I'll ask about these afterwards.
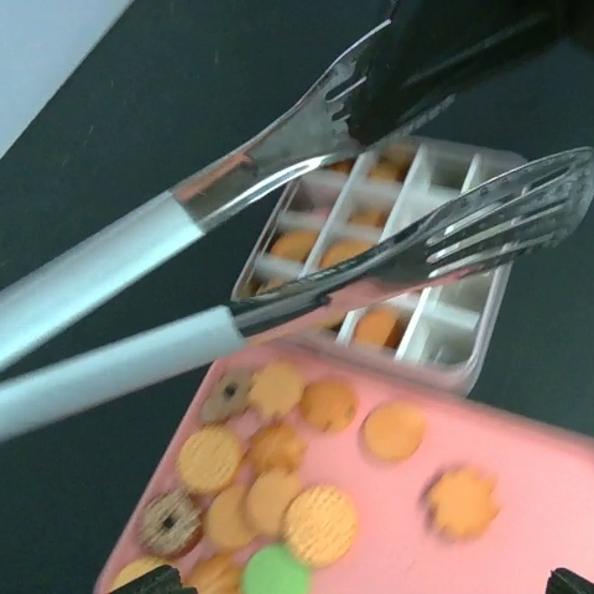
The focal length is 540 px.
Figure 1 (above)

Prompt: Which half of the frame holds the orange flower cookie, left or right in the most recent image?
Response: Right

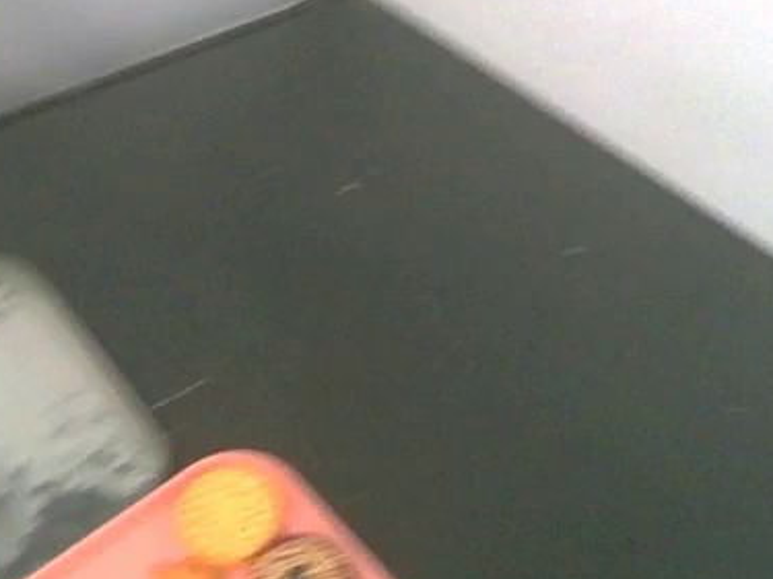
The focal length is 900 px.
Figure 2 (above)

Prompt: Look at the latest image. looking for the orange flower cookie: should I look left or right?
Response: Left

